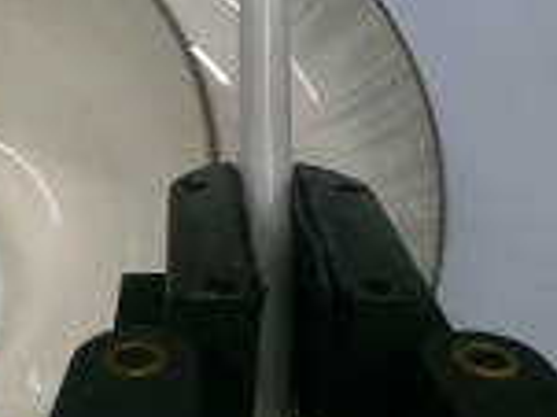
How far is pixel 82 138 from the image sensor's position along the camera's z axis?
0.567 feet

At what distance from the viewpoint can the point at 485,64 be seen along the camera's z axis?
0.235 meters

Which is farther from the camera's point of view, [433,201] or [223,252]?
[433,201]

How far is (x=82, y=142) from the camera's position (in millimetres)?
173

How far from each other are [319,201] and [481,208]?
137 millimetres

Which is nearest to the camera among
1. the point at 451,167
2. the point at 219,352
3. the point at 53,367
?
the point at 219,352

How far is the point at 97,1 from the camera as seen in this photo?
0.485 feet

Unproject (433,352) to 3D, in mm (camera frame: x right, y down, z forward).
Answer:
(14, 13, 73)

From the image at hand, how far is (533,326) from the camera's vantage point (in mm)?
215

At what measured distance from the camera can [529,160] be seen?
0.229 metres

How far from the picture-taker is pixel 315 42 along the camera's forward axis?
0.670ft

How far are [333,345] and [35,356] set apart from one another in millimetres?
108

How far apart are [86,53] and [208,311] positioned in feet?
0.327

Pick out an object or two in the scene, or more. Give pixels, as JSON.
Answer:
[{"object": "white chopstick", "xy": [263, 38]}]

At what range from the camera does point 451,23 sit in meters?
0.237

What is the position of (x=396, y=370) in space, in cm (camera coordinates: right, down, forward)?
(1.1, 1.5, 7.7)

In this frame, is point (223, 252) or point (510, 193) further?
point (510, 193)

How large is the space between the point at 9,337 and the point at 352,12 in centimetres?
11.2
